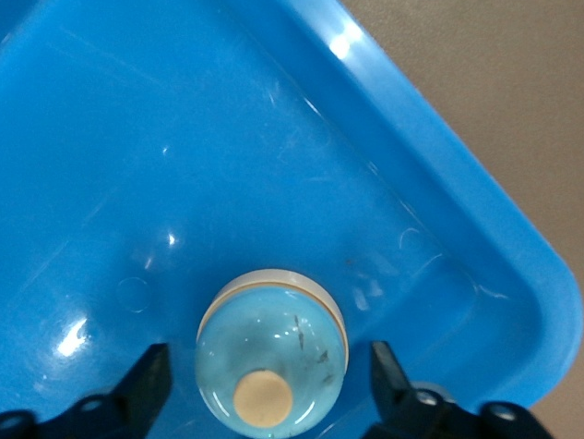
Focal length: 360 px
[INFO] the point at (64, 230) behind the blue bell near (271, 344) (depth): 3.3 centimeters
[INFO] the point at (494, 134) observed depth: 14.9 centimeters
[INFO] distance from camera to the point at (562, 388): 16.5 centimeters
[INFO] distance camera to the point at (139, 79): 14.7 centimeters
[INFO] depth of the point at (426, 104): 11.8 centimeters
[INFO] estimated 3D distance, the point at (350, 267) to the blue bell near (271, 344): 5.1 centimeters
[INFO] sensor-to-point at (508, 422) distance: 9.2 centimeters
